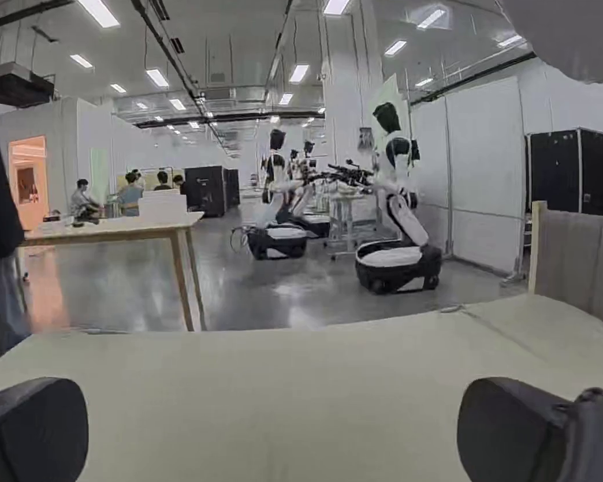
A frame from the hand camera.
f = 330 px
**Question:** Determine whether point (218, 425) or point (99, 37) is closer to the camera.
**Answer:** point (218, 425)

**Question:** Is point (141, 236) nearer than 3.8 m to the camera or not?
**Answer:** yes

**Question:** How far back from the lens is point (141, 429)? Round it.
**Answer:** 0.6 m

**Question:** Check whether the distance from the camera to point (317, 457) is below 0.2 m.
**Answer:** no

